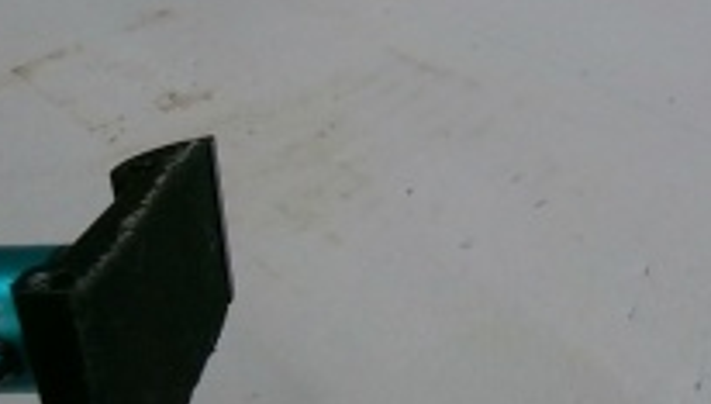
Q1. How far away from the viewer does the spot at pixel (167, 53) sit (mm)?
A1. Approximately 334 millimeters

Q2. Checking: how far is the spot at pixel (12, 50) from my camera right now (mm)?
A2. Approximately 342 millimeters

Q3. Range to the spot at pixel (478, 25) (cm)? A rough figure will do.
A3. Approximately 34 centimeters

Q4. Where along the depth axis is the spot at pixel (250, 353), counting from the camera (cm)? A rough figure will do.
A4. Approximately 21 centimeters

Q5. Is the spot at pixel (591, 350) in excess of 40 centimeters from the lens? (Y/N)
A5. N

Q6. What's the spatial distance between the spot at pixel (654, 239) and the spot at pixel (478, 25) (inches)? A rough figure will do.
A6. Approximately 6 inches

